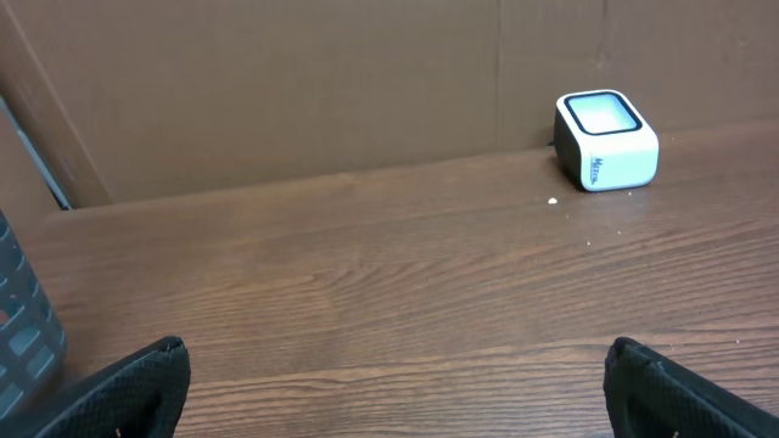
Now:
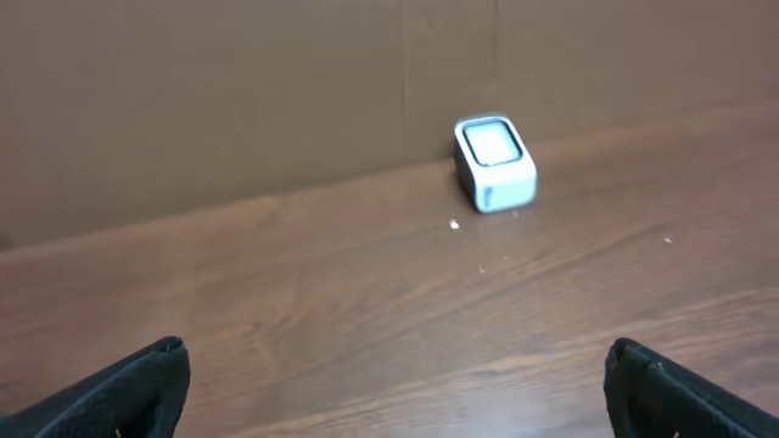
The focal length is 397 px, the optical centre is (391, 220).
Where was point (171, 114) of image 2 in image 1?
[264, 80]
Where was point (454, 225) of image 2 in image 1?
[553, 201]
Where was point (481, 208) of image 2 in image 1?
[586, 185]
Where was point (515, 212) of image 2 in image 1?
[630, 192]
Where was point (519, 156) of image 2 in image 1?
[636, 126]
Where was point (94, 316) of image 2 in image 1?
[162, 259]
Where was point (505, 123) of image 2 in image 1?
[618, 95]
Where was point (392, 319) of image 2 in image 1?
[474, 282]
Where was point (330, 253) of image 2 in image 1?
[406, 220]
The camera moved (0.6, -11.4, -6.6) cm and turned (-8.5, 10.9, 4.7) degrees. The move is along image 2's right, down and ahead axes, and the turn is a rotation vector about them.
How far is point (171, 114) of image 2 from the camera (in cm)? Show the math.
In image 1: (264, 80)
Lens distortion: small
With the camera's turn undone = (264, 80) rotated by (8.5, -10.9, -4.7) degrees = (145, 9)
Parallax in y = 9 - 114 = -105 px
Pixels from centre = 9 - 220 = -211 px
Depth = (focal length * move down - pixels from centre * move ahead) / parallax = (397 * (-11.4) - (-211) * (-6.6)) / (-105) = (-4525.8 - 1392.6) / (-105) = -5918.4 / (-105) = 56.4 cm
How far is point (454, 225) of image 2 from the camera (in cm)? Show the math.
In image 1: (553, 201)
Lens distortion: small
With the camera's turn undone = (553, 201) rotated by (8.5, -10.9, -4.7) degrees = (468, 134)
Parallax in y = 134 - 225 = -91 px
Pixels from centre = 134 - 220 = -86 px
Depth = (focal length * move down - pixels from centre * move ahead) / parallax = (397 * (-11.4) - (-86) * (-6.6)) / (-91) = (-4525.8 - 567.6) / (-91) = -5093.4 / (-91) = 56.0 cm
